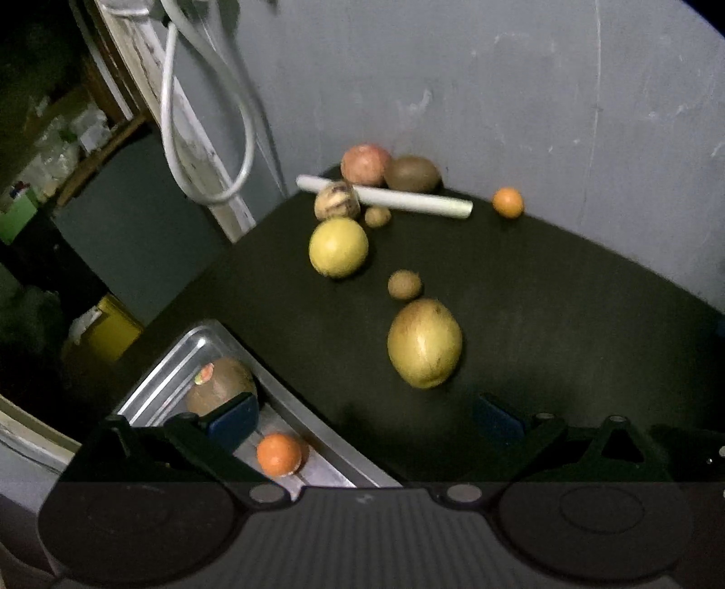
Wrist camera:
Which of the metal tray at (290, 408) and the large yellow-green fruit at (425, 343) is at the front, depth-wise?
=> large yellow-green fruit
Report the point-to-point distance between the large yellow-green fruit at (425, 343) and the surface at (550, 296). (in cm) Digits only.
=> 14.2
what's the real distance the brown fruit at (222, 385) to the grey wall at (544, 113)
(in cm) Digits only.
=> 36.2
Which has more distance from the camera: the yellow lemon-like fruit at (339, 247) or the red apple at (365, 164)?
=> red apple
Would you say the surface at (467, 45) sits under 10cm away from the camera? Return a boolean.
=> false
